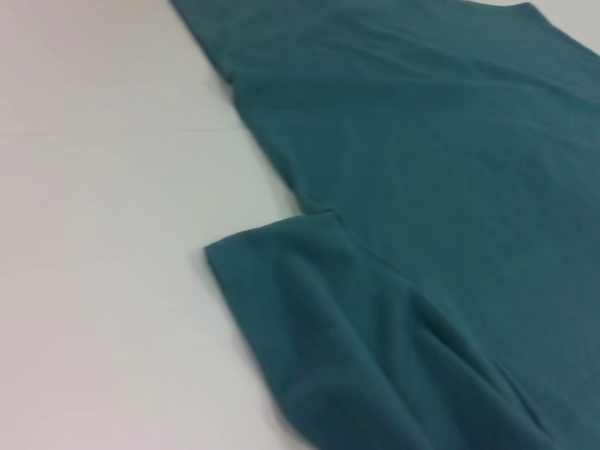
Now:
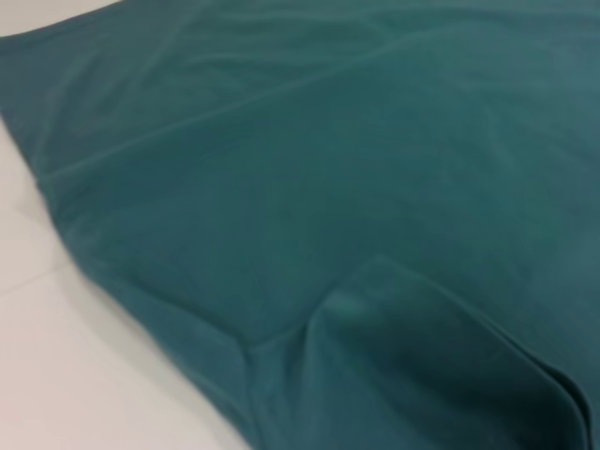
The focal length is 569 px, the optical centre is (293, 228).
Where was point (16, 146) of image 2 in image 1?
[199, 47]
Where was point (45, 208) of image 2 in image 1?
[224, 92]
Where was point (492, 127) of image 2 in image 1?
[547, 153]
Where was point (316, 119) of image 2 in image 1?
[424, 107]
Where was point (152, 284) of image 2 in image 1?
[306, 158]
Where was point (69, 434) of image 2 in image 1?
[252, 217]
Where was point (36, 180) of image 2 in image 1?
[218, 72]
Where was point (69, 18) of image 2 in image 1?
out of view
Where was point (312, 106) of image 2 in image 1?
[421, 98]
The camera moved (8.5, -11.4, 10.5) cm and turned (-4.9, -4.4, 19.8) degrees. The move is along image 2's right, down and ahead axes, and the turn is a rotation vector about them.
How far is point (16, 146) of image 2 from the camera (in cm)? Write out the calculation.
Same point in image 1: (199, 47)
Lens distortion: small
With the camera's turn undone = (199, 47) rotated by (4.9, 4.4, -19.8) degrees = (176, 32)
Disparity in x = 176 - 16 = 160 px
Pixels from centre = 176 - 293 = -117 px
Depth = (focal length · move right - pixels from centre · move ahead) / disparity = (569 · 8.5 - (-117) · 10.5) / 160 = (4836.5 - (-1228.5)) / 160 = 6065 / 160 = 37.9 cm
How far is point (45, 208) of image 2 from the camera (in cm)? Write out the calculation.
Same point in image 1: (224, 92)
Lens distortion: small
With the camera's turn undone = (224, 92) rotated by (4.9, 4.4, -19.8) degrees = (215, 67)
Disparity in x = 215 - 45 = 170 px
Pixels from centre = 215 - 293 = -78 px
Depth = (focal length · move right - pixels from centre · move ahead) / disparity = (569 · 8.5 - (-78) · 10.5) / 170 = (4836.5 - (-819)) / 170 = 5655.5 / 170 = 33.3 cm
